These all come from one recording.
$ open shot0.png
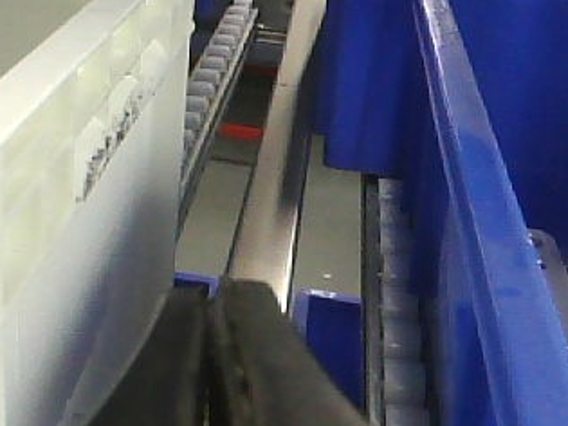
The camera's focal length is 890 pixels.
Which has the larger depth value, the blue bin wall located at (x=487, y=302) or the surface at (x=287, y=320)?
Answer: The blue bin wall located at (x=487, y=302).
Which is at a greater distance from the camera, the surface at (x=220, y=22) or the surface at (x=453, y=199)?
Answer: The surface at (x=220, y=22).
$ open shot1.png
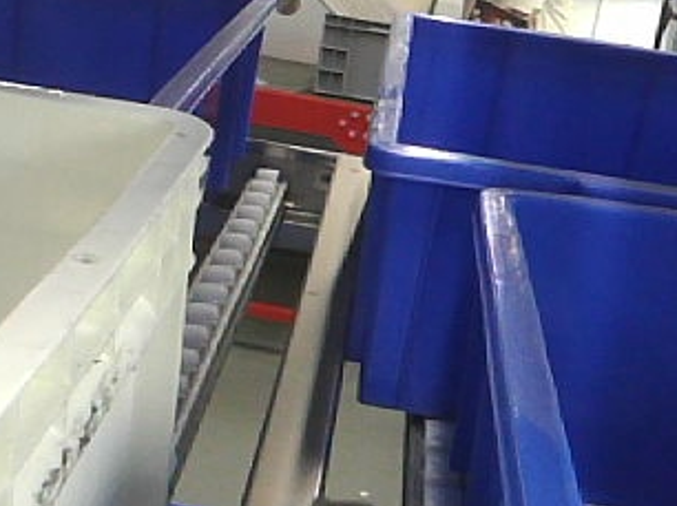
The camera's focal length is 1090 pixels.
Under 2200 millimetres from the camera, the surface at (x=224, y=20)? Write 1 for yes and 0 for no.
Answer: 1
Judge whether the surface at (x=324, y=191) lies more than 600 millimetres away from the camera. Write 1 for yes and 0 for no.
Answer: 1
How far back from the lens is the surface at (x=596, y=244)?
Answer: 593 millimetres.
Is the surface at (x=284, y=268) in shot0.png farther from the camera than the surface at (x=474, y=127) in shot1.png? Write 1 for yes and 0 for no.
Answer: 0
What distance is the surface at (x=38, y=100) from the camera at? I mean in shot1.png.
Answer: 399 millimetres.
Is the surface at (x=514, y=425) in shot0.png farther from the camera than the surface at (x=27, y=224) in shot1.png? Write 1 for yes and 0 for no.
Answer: 0
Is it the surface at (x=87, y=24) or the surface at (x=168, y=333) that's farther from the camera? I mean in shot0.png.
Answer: The surface at (x=87, y=24).
